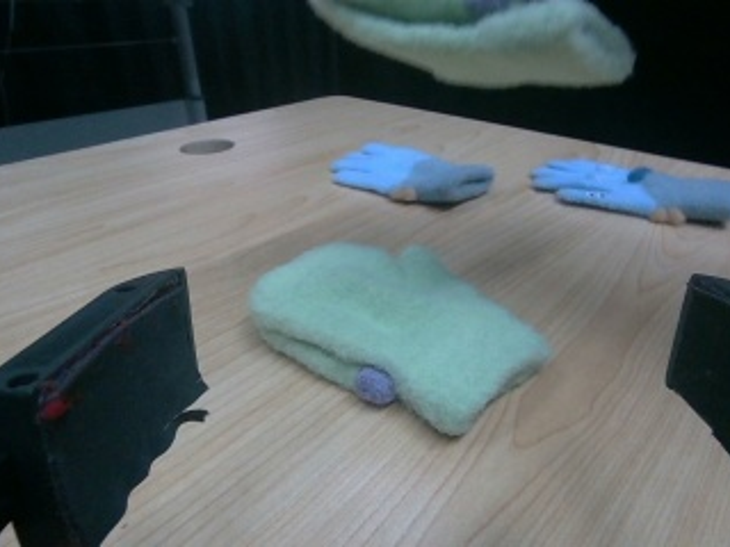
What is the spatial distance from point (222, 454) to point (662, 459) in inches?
5.69

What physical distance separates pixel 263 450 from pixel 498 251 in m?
0.175

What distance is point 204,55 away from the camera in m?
1.574

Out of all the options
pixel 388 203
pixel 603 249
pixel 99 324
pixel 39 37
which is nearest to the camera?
pixel 99 324

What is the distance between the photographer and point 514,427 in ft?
0.560

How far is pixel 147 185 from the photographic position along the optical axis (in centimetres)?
38.5

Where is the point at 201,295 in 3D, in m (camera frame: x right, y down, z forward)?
(-0.080, 0.011, 0.247)

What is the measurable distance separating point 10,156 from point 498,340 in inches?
64.97

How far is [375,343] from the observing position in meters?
0.183

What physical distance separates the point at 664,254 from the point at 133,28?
167.5cm

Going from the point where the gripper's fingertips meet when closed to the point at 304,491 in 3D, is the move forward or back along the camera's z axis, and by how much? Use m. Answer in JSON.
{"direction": "forward", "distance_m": 0.038}

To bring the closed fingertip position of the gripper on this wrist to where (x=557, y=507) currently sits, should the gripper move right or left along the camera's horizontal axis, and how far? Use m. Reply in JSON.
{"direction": "right", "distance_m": 0.043}

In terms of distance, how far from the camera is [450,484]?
0.152 m

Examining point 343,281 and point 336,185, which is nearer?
point 343,281

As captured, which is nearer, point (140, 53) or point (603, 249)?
point (603, 249)

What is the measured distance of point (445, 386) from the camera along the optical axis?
0.166 metres

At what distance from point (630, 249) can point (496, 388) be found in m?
0.166

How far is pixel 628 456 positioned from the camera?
0.158 m

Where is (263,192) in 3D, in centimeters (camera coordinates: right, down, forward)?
(-7.4, -6.0, 36.8)

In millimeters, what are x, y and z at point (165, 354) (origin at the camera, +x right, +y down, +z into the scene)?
(-32, 13, 80)

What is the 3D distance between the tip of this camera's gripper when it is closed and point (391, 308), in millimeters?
89

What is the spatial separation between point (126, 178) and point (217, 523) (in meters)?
0.330

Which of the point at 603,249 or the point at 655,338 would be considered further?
the point at 603,249

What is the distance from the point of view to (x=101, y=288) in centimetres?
25.5

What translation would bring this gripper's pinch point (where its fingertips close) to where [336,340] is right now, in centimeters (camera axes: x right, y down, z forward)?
(-2.5, 1.8, 7.3)

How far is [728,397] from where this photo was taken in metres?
0.078

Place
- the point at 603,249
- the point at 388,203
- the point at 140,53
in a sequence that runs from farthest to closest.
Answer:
the point at 140,53
the point at 388,203
the point at 603,249
